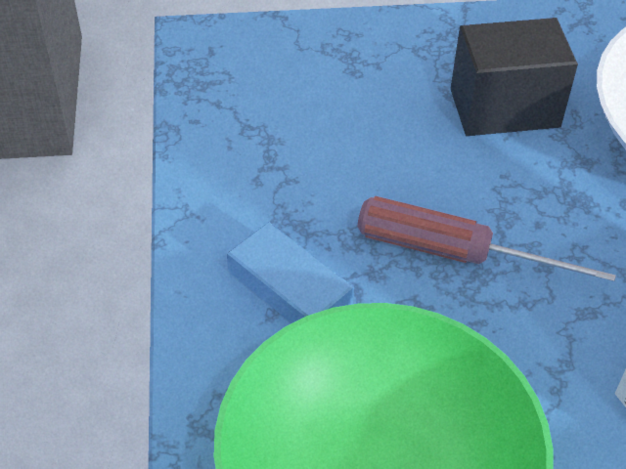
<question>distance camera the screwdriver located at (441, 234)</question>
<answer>~55.2 cm.</answer>
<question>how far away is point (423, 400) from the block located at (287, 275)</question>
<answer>~9.5 cm.</answer>
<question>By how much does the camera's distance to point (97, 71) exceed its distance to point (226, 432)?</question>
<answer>~161.4 cm.</answer>
